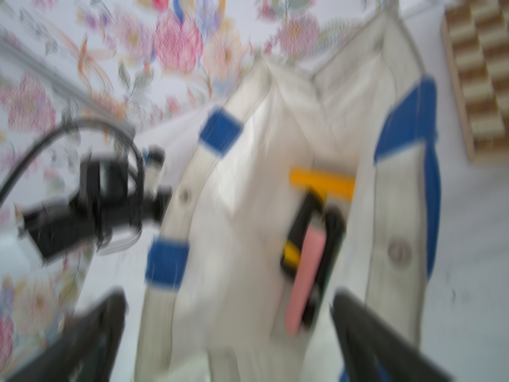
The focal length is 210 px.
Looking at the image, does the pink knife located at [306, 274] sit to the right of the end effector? Yep.
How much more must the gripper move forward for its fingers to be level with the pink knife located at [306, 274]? 154 millimetres.
